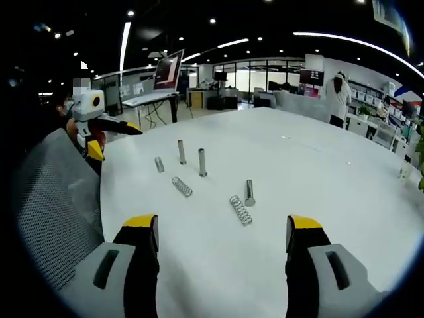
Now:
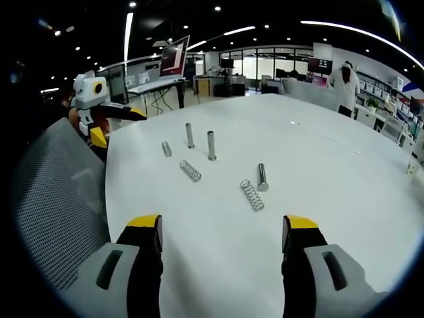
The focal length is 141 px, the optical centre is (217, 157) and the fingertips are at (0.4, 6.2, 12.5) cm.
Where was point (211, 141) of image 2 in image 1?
[201, 158]
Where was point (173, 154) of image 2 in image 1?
[166, 169]
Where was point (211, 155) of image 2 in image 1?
[202, 171]
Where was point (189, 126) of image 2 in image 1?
[181, 143]
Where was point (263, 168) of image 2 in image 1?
[251, 184]
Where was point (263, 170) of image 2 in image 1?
[251, 186]
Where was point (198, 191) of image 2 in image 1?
[189, 206]
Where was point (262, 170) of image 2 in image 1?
[250, 186]
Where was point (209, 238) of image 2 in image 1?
[199, 251]
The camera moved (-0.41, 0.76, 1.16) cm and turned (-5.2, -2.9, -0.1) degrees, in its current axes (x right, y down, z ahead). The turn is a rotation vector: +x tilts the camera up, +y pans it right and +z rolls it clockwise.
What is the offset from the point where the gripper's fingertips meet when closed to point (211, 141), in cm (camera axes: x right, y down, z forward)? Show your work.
Same point in image 1: (201, 158)
Lens distortion: small
With the camera's turn undone = (201, 158) rotated by (5.2, 2.9, 0.1) degrees = (208, 145)
Shift in y = 145 - 141 = 4 px, too small to triangulate
Depth ≈ 26.0 cm
Right of the camera = (x - centre x) · depth / focal length = (211 - 217) · 26.0 / 141 = -1.1 cm
Down from the camera = (y - centre y) · depth / focal length = (141 - 157) · 26.0 / 141 = -3.0 cm
From the fingertips = (right, down, depth) - fingertips = (-1.1, -3.0, 26.0) - (0.4, 6.2, 12.5) = (-1.5, -9.2, 13.5) cm
Between the fingers? no
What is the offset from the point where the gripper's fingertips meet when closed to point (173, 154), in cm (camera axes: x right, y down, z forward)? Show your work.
Same point in image 1: (166, 169)
Lens distortion: small
With the camera's turn undone = (166, 169) rotated by (5.2, 2.9, 0.1) degrees = (174, 156)
Shift in y = 156 - 154 = 2 px, too small to triangulate
Depth ≈ 31.7 cm
Right of the camera ≈ -10.1 cm
Down from the camera ≈ -0.9 cm
From the fingertips = (right, down, depth) - fingertips = (-10.1, -0.9, 31.7) - (0.4, 6.2, 12.5) = (-10.5, -7.1, 19.2) cm
Between the fingers? no
